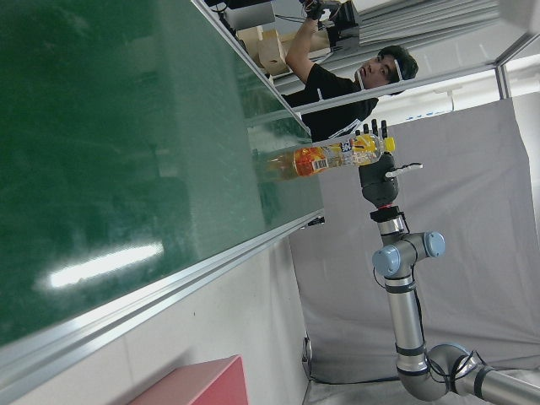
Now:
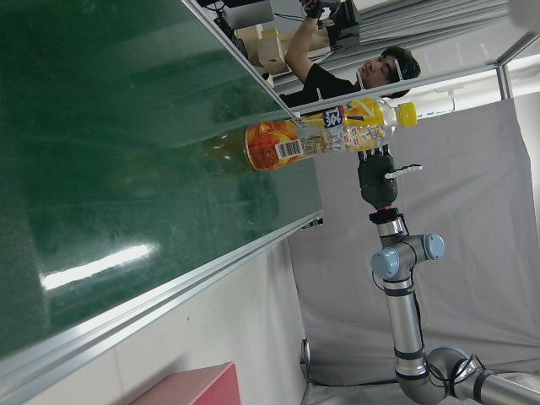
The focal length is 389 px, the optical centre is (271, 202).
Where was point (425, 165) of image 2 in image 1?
[425, 164]
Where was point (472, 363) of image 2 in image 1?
[473, 359]
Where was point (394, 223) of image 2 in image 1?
[395, 221]
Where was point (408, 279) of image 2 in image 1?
[409, 276]
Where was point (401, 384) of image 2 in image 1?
[403, 380]
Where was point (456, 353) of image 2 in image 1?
[456, 349]
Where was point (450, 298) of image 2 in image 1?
[450, 296]
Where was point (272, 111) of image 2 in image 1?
[274, 111]
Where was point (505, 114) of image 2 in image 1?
[504, 113]
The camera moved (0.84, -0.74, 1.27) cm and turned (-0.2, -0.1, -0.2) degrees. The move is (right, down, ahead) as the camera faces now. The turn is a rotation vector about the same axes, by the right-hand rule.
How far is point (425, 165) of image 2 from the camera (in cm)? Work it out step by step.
Match in image 1: (425, 164)
Lens distortion: small
Corrected for the turn = (425, 164) rotated by (0.2, 0.1, 0.2) degrees = (426, 163)
Shift in y = 163 - 165 = -2 px, too small to triangulate
Depth by eye ~ 150.2 cm
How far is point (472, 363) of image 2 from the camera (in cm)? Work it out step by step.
Match in image 1: (473, 359)
Lens distortion: small
Corrected for the turn = (473, 359) rotated by (0.2, 0.1, 0.2) degrees = (473, 358)
Shift in y = 358 - 363 = -5 px, too small to triangulate
Depth by eye ~ 108.7 cm
